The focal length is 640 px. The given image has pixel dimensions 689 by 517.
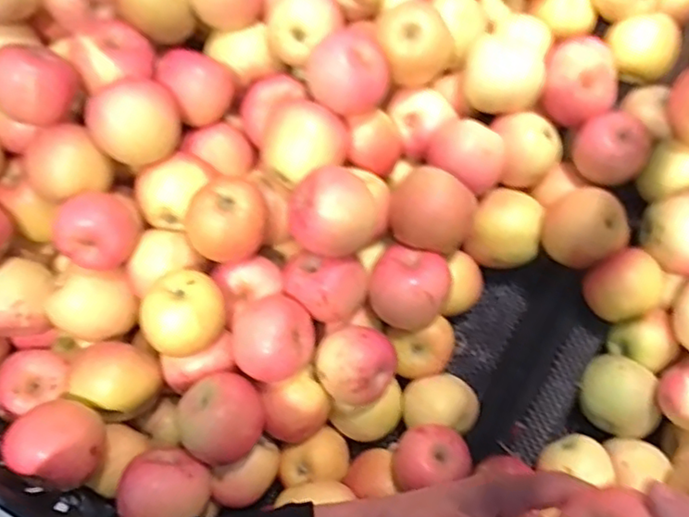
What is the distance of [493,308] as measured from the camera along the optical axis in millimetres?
598

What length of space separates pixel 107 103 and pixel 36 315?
18.3cm

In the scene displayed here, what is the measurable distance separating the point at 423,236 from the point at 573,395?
0.190 m

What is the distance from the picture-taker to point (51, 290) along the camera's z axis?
0.529 m

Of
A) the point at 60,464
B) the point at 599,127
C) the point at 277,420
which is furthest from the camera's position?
the point at 599,127

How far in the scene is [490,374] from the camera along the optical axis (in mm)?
580

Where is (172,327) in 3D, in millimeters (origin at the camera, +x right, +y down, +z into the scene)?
(-124, 50, 465)

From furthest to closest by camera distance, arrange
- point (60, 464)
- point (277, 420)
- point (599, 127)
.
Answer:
point (599, 127) > point (277, 420) > point (60, 464)

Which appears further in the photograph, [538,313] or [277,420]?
[538,313]

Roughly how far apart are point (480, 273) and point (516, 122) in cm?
13.3

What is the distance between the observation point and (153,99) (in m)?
0.495

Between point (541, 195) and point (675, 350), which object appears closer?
point (675, 350)

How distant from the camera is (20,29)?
580 millimetres

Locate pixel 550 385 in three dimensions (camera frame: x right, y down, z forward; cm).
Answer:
(17.6, 10.9, 53.7)

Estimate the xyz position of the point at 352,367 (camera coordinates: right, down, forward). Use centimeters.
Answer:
(0.6, 8.3, 48.1)

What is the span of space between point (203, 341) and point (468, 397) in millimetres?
222

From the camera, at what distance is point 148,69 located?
1.777 ft

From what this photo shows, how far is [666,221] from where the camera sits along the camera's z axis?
20.29 inches

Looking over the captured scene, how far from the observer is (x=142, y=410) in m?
0.514

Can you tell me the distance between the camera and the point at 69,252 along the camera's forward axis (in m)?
0.489

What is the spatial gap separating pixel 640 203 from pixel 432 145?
0.187 meters

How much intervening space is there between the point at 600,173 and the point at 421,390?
0.781 feet

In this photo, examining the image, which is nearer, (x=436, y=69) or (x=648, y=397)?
(x=648, y=397)
